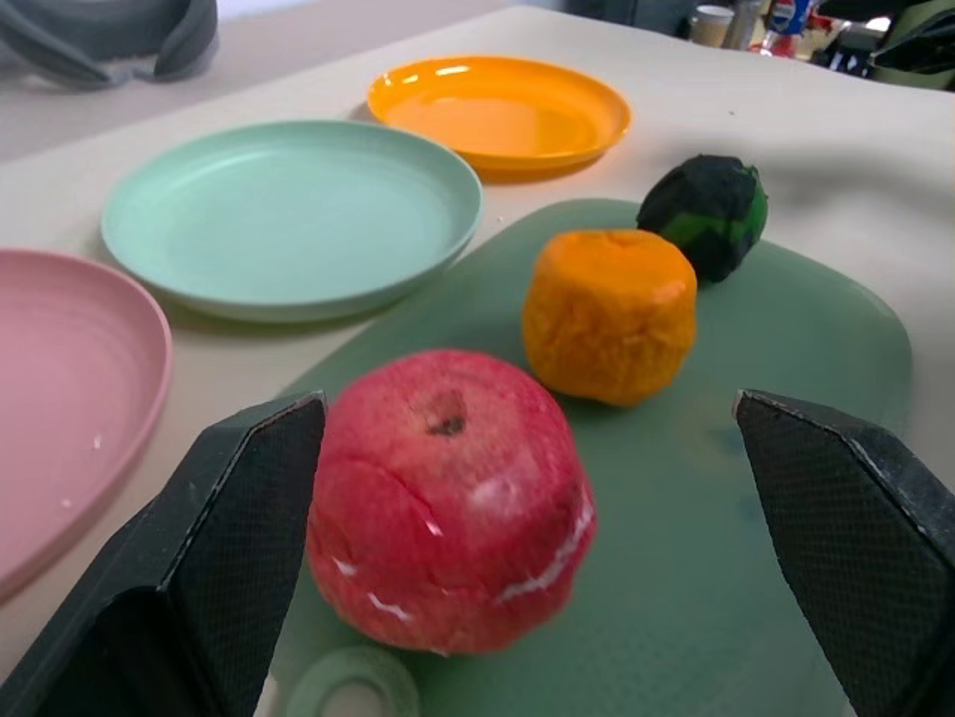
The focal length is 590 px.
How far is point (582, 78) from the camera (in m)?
0.488
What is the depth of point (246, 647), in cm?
6.9
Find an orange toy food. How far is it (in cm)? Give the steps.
Location: (612, 295)
Edges: (522, 314), (694, 320)
Apparent size = sqrt((694 - 522)^2 + (320 - 314)^2) = 172 px
Real size ≈ 6.2 cm
Distance from the camera = focal length * real size / apparent size = 590 * 6.2 / 172 = 21.3 cm
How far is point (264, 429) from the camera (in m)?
0.077
